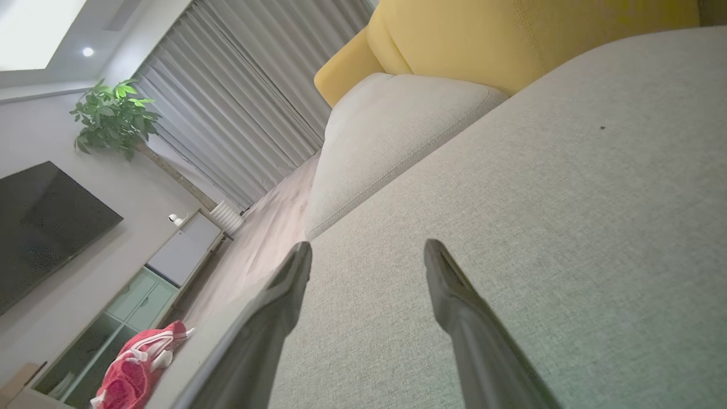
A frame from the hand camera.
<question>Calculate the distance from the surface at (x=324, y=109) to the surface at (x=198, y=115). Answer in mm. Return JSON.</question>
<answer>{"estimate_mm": 1633}</answer>
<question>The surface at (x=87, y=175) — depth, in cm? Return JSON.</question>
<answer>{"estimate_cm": 252.0}</answer>
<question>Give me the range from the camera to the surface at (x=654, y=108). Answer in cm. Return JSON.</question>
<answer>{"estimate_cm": 20.9}</answer>
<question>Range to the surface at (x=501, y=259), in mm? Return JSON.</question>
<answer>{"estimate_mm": 201}</answer>
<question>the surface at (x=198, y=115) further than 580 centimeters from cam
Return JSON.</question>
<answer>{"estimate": false}</answer>
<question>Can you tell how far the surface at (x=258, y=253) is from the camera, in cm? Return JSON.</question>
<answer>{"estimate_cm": 210.9}</answer>
